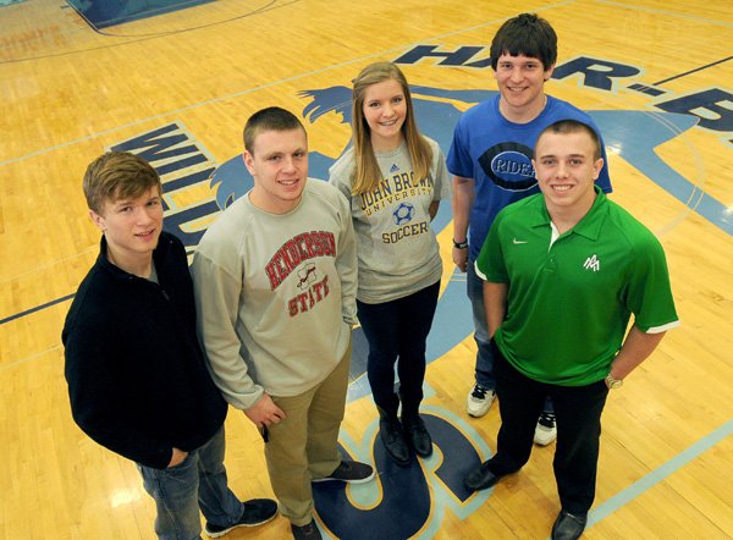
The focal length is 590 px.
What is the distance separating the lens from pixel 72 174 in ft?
20.4

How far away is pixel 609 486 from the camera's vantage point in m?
2.57

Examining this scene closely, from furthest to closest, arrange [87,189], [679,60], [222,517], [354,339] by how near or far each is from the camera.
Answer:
[679,60] > [354,339] > [222,517] > [87,189]

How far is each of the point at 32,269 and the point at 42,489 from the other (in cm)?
238

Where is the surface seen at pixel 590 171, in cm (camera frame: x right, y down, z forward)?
(65, -29, 171)

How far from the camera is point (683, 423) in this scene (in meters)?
2.82

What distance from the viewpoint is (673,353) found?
3191mm

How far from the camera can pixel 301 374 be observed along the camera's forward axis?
6.77ft

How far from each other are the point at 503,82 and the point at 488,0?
9097 mm

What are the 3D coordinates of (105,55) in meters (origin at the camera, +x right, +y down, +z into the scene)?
(-4.63, -3.81, 10.41)

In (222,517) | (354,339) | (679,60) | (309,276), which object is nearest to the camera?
(309,276)

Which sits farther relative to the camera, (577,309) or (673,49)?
(673,49)

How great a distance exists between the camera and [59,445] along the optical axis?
10.3 ft

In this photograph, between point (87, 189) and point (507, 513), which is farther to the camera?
point (507, 513)

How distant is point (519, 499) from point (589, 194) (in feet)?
4.80

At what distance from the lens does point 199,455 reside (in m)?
2.17

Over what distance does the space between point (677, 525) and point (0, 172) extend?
276 inches

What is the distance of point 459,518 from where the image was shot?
2.51 m

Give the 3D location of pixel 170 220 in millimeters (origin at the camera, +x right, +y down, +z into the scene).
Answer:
(-1699, -429, 5082)

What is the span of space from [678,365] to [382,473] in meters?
1.69

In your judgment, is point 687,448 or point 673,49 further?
point 673,49

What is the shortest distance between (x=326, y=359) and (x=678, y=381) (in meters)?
1.99

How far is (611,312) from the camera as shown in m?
1.81
